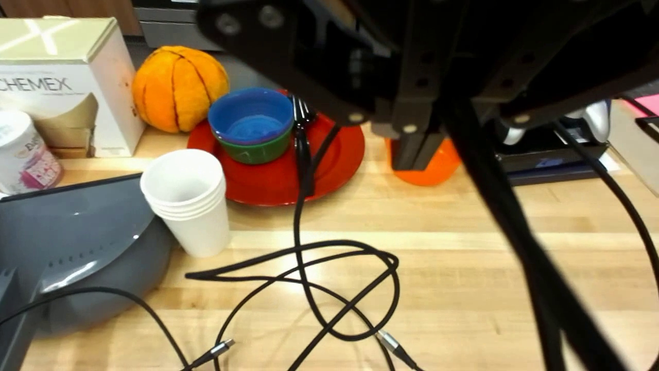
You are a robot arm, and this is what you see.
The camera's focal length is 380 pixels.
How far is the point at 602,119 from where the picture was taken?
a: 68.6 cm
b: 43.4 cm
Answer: b: 43.4 cm
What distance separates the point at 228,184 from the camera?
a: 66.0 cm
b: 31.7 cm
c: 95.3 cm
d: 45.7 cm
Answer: d: 45.7 cm
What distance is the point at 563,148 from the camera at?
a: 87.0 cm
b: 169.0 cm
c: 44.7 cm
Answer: c: 44.7 cm
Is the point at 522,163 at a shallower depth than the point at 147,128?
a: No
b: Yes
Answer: b: Yes
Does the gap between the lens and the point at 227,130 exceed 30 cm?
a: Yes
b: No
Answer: a: Yes
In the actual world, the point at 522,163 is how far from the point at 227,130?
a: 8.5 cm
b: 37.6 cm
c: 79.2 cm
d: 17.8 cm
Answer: b: 37.6 cm
